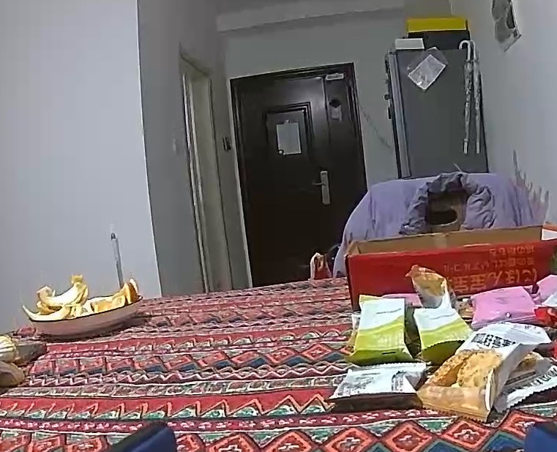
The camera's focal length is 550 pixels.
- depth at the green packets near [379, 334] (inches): 18.4
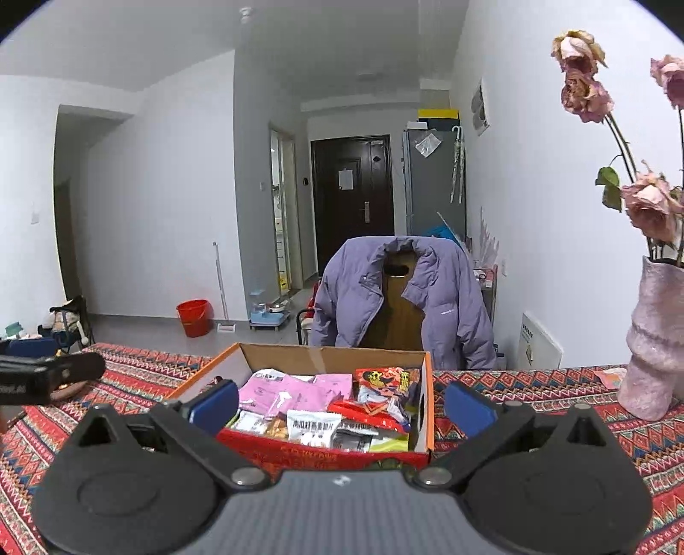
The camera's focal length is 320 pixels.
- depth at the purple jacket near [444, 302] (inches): 41.5
